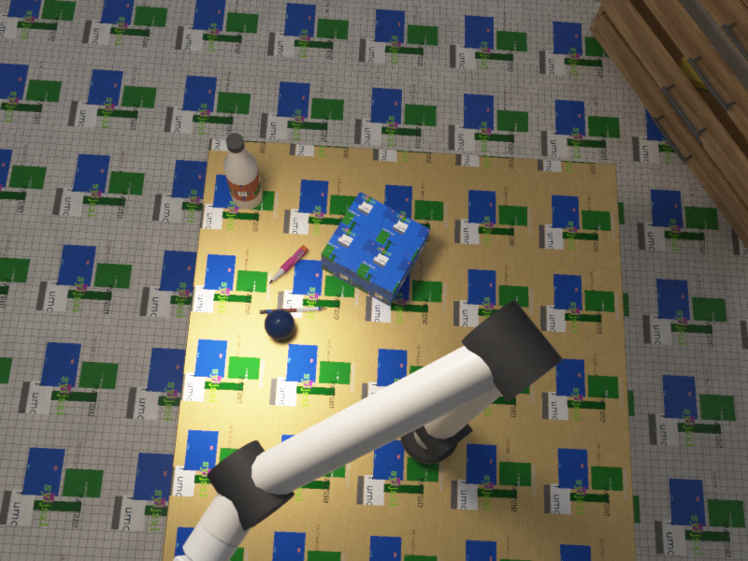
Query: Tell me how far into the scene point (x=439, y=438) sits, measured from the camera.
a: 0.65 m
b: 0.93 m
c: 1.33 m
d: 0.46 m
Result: c
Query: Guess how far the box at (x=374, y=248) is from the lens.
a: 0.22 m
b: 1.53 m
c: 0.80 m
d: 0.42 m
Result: b
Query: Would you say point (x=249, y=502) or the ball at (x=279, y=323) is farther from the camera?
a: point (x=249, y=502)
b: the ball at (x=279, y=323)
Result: b
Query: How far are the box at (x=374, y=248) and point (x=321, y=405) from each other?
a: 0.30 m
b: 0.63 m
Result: a
